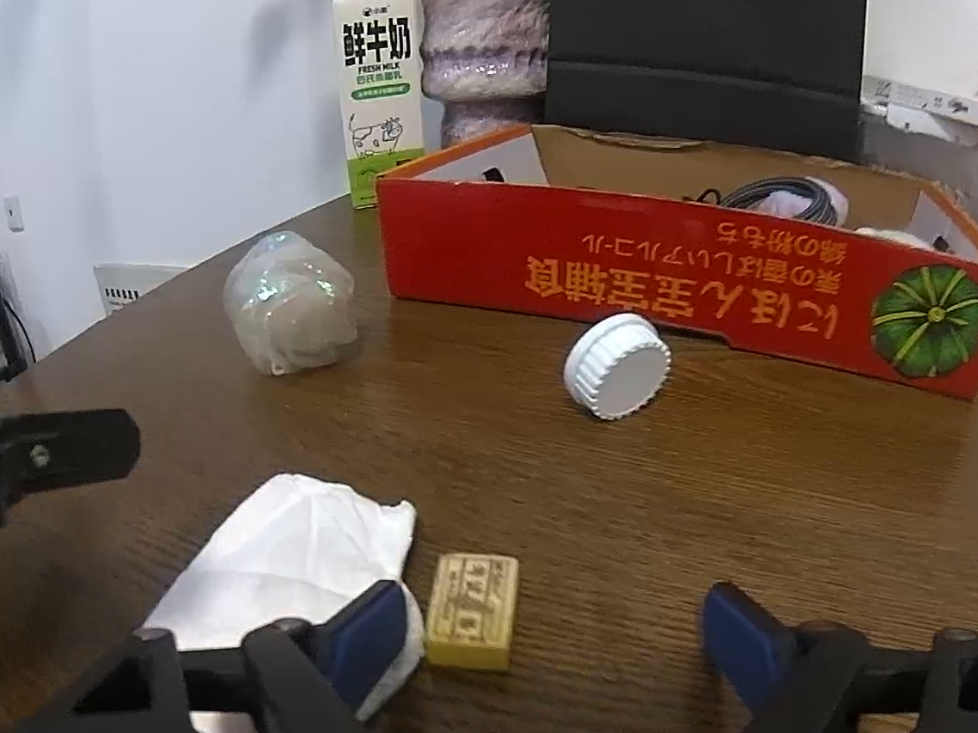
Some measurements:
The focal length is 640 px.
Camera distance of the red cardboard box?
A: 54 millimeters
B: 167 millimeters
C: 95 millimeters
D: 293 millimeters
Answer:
D
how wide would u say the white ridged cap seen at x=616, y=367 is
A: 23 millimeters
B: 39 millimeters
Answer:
B
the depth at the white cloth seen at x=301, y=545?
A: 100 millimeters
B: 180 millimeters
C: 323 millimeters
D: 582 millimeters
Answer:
B
